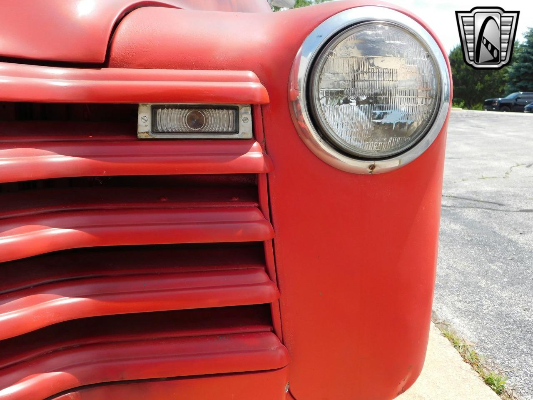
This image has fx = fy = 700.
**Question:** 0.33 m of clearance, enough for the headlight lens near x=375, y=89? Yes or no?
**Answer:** yes

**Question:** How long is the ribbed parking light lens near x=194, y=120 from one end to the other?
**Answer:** 0.107 m

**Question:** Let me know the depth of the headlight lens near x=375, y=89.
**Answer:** 0.878 m

